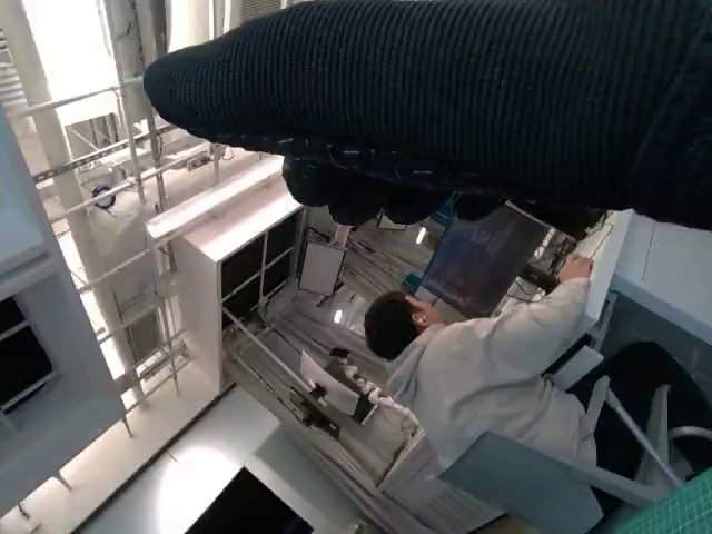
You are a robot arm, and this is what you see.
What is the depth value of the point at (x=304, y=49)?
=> approximately 2.8 inches
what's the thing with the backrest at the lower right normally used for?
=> It's a chair, used for sitting on.
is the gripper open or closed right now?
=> Can't tell, no jaws clearly visible
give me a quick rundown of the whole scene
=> The view is tilted and shows an indoor workspace with white desks or cabinets, screens and metal framing. Someone in a light top sits at a desk with their back mostly to the camera. Dark ribbed fabric, likely a glove, covers much of the top of the frame.
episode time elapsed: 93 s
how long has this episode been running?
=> It's been running for 93 s.
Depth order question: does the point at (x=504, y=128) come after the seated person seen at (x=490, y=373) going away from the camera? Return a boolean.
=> false
